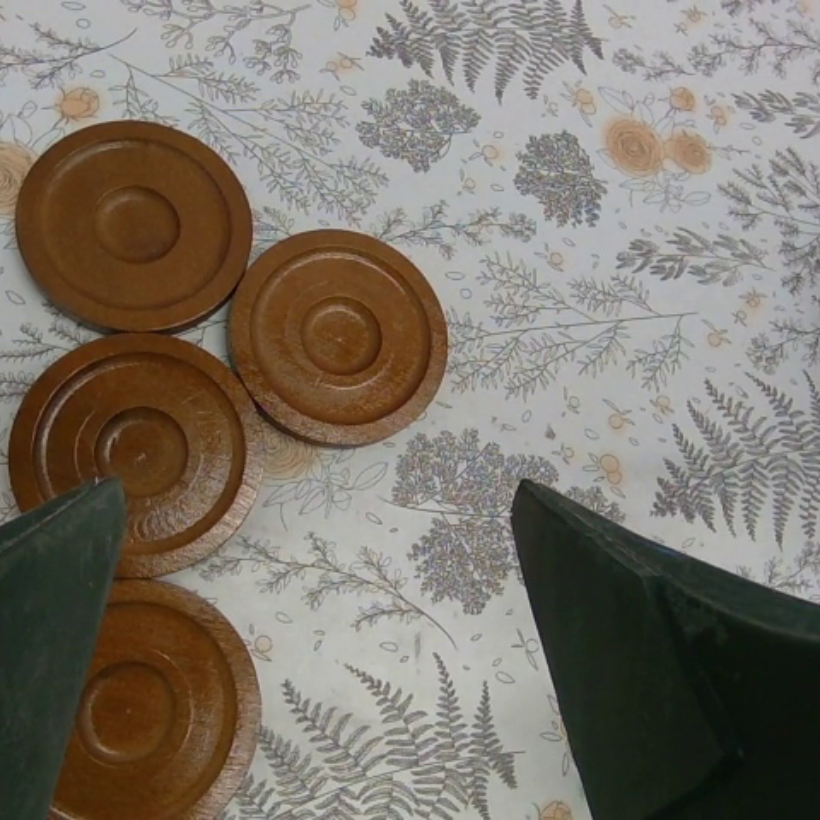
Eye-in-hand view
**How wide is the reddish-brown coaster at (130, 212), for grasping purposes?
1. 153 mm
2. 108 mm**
2

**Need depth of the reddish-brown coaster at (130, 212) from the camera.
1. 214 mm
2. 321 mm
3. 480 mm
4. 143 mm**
2

